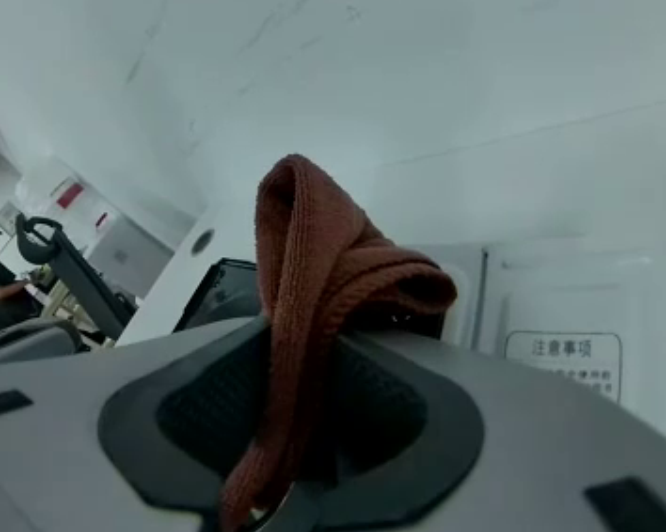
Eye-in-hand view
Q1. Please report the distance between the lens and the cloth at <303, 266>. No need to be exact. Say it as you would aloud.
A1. Four inches.

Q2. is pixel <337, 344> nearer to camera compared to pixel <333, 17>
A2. Yes.

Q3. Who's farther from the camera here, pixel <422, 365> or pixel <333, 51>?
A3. Pixel <333, 51>.

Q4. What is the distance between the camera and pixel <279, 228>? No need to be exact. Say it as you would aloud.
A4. Four inches.

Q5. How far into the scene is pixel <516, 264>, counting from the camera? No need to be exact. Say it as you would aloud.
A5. Four inches.

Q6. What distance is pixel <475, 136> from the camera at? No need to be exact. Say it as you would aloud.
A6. Ten inches.

